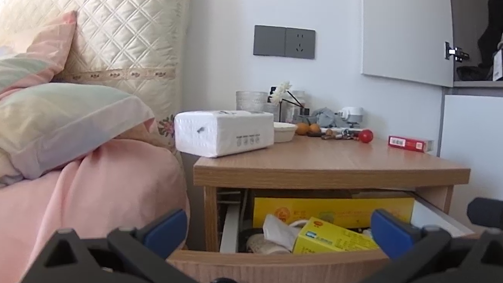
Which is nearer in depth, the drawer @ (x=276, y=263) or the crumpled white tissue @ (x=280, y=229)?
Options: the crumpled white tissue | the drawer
the drawer
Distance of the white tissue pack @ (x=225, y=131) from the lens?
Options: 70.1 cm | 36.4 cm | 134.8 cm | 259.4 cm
36.4 cm
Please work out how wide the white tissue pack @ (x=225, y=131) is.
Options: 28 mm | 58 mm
58 mm
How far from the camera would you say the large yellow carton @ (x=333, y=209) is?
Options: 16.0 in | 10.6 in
16.0 in
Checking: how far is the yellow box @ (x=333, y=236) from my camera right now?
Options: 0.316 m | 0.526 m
0.316 m
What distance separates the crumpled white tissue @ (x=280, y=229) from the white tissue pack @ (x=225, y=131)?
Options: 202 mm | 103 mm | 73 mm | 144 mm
144 mm
